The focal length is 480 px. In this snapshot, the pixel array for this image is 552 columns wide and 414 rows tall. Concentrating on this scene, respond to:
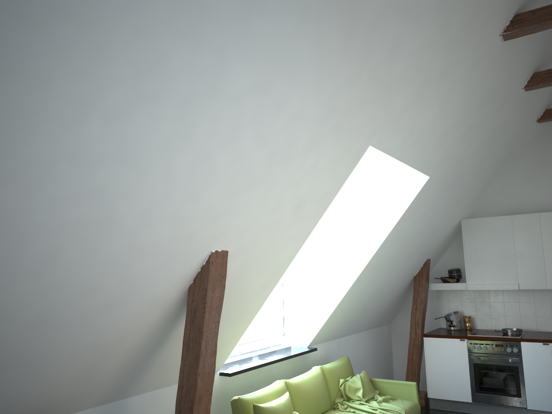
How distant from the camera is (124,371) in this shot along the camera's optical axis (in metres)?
2.89

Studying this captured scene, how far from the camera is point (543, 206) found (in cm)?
613

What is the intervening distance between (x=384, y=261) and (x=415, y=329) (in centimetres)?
170

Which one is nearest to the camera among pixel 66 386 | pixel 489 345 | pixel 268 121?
pixel 268 121

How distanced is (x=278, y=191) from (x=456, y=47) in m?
1.66

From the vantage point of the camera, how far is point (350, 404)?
14.9 ft

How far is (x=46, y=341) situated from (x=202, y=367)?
2.86ft

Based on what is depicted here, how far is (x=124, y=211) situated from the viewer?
2.12 m

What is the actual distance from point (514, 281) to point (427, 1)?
4.23 metres

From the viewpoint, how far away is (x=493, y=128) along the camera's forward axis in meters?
4.93

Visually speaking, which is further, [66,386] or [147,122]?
[66,386]

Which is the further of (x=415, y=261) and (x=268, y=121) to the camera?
(x=415, y=261)

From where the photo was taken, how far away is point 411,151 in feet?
12.6

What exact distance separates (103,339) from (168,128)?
1.27 m

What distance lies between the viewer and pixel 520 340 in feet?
17.9

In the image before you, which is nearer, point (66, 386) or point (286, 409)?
point (66, 386)

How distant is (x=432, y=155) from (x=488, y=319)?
3232 mm

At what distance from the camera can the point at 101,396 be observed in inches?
113

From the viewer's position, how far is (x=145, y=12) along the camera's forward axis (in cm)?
164

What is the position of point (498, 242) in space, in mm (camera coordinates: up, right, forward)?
(-440, 2775, 5952)

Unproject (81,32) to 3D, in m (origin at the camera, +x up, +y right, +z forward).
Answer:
(0.56, -0.62, 1.53)

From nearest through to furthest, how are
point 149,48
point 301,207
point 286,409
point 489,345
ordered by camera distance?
point 149,48
point 301,207
point 286,409
point 489,345

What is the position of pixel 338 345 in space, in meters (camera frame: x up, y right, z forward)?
(-1.64, 0.74, 5.63)
